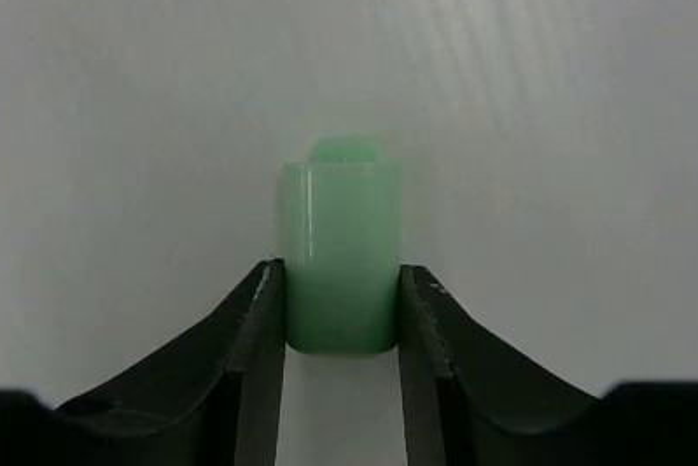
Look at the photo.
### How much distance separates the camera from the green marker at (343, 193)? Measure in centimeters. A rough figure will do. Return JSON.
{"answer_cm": 13}

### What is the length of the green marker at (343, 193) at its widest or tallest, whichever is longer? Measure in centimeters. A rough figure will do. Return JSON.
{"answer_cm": 5}

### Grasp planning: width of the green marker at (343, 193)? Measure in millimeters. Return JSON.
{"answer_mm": 23}

